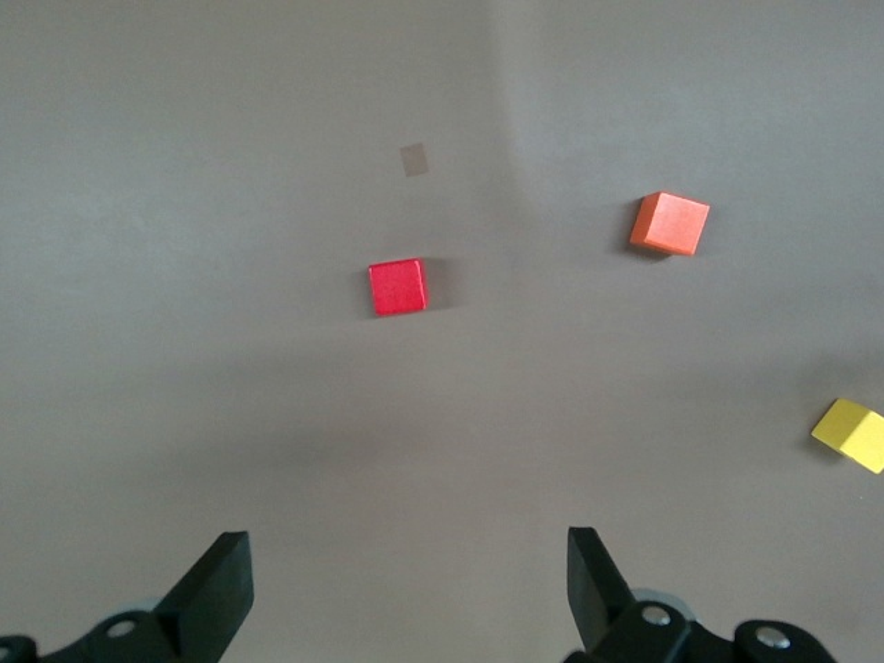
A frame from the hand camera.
Q1. Scanning the photo from the right edge inward, does the orange cube at [670, 221] show up earlier than the red block at [397, 282]?
A: yes
B: no
A1. A: yes

Q2. In a pixel editor, which arrow, left or right, would you hold to drag a marker placed on the red block at [397, 282] over to the orange cube at [670, 221]?
A: right
B: left
A2. A: right

